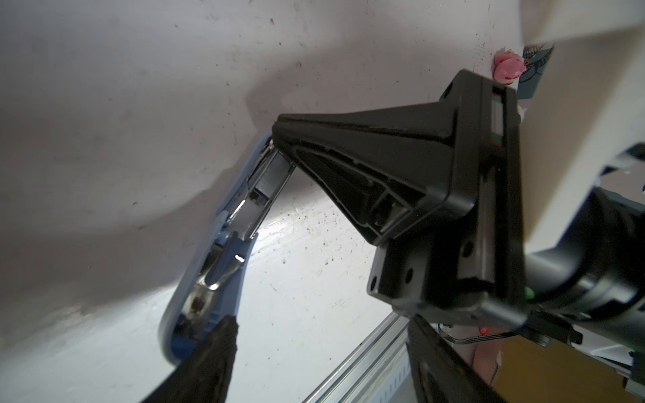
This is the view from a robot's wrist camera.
Comparing the spot at (x=477, y=107) with the spot at (x=376, y=262), the object at greater depth is the spot at (x=376, y=262).
Comparing the spot at (x=479, y=355) with the spot at (x=164, y=160), the object at greater depth is the spot at (x=479, y=355).
The depth of the spot at (x=112, y=290) is 10 centimetres.
The picture puts the spot at (x=477, y=144) at a depth of 9 centimetres.
The z-distance from the camera to the spot at (x=176, y=333) is 9 centimetres.
